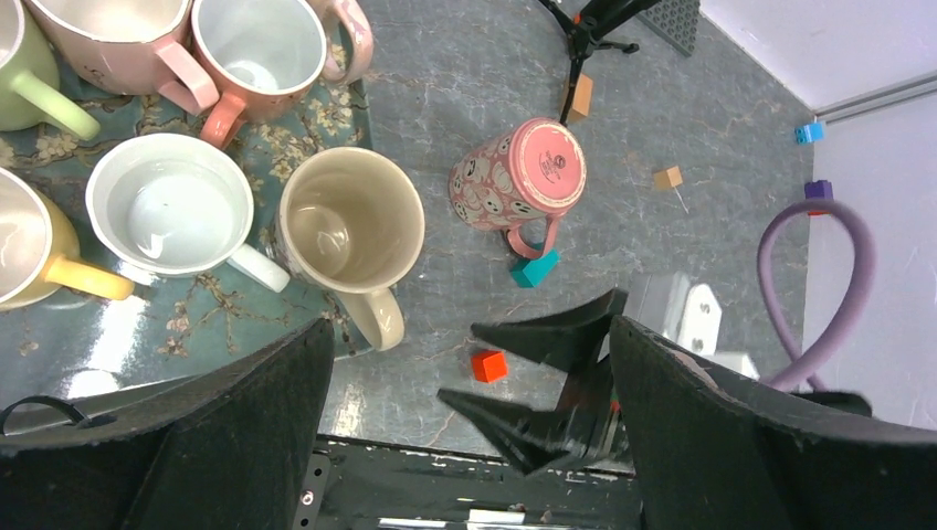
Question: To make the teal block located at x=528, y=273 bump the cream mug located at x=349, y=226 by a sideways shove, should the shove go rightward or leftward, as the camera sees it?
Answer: leftward

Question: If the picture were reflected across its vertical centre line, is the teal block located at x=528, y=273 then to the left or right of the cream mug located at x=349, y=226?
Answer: left

